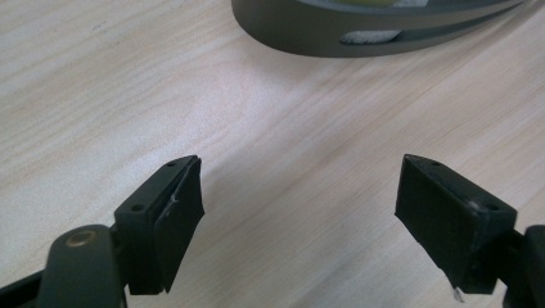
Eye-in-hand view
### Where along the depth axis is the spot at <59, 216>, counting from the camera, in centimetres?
Estimated at 12 centimetres.

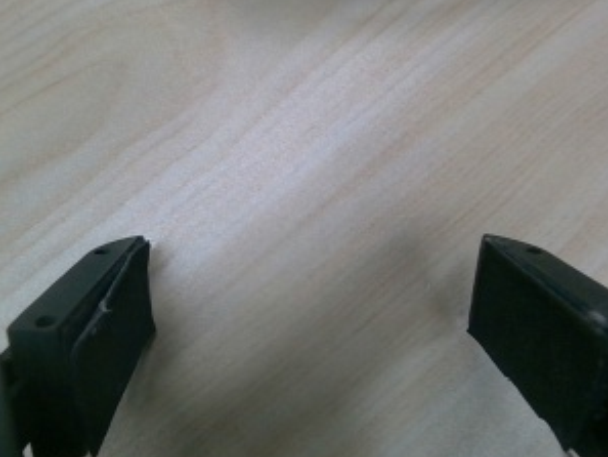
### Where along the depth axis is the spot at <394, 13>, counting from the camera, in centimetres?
Estimated at 12 centimetres.

